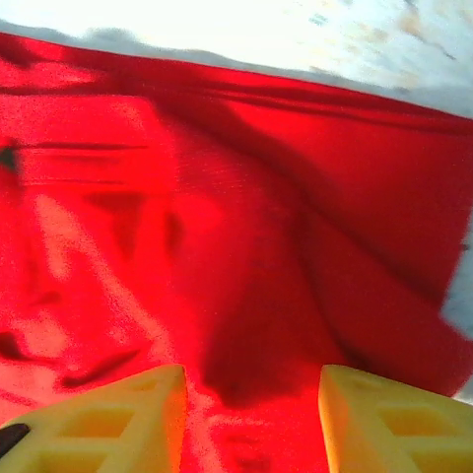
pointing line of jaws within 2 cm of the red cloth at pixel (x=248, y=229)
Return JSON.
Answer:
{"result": false}
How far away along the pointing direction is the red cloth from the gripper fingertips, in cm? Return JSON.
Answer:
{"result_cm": 2.0}
